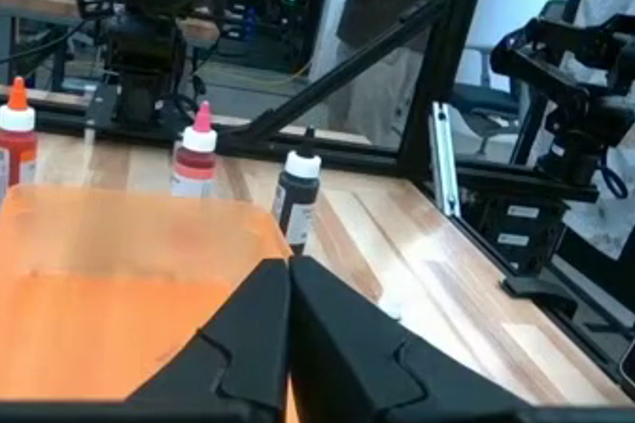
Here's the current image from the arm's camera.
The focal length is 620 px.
Which horizontal direction, as seen in the wrist camera image, should the red bottle at (195, 163) be moved so it's aligned with the gripper?
right
If the red bottle at (195, 163) were picked up and set down at the orange-tipped bottle at (14, 144), which way would it have moved across the image: left or right?
left
Does a 170 mm forward stroke of the gripper carry the fingertips past the orange-tipped bottle at (14, 144)? (Y/N)
N
Advancing 820 mm: do the gripper fingertips stop short of the red bottle at (195, 163)? (Y/N)
N
